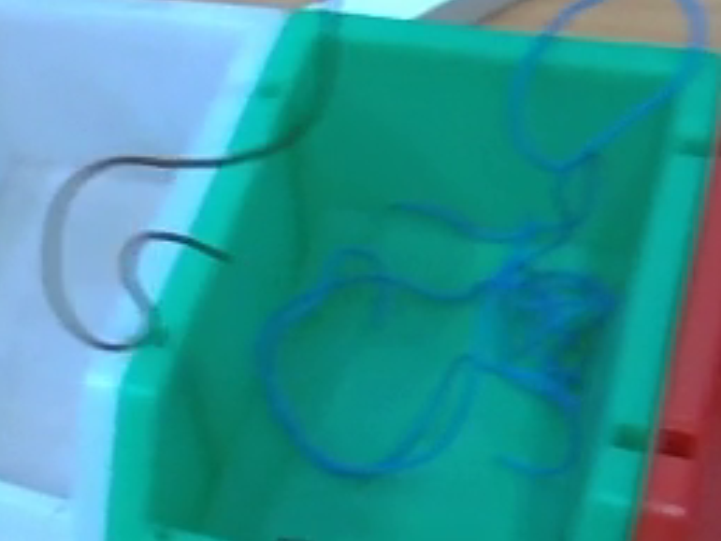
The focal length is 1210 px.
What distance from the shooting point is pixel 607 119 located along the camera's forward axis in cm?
36.6

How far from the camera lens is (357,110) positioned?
0.390 meters

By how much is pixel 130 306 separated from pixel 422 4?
7.86 inches

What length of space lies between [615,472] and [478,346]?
0.116 metres

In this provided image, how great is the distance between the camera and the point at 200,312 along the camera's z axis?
0.314 m

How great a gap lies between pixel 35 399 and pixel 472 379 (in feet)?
0.456

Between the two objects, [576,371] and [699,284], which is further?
[576,371]

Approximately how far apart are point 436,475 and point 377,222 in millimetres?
96

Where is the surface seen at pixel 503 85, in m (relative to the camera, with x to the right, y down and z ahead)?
(0.037, -0.051, 0.368)

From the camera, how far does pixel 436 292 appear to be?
405mm

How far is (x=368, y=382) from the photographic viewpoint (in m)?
0.387

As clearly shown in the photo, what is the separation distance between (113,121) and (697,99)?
0.185 m

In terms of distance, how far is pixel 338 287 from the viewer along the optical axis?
40.9 cm

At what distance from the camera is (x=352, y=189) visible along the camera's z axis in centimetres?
41.7

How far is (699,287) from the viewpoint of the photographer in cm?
31.2

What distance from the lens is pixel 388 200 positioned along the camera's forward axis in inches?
16.45

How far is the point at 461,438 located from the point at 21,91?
192mm

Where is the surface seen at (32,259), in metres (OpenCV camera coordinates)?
(-0.117, -0.005, 0.424)

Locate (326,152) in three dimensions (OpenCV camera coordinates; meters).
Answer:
(-0.012, -0.037, 0.399)
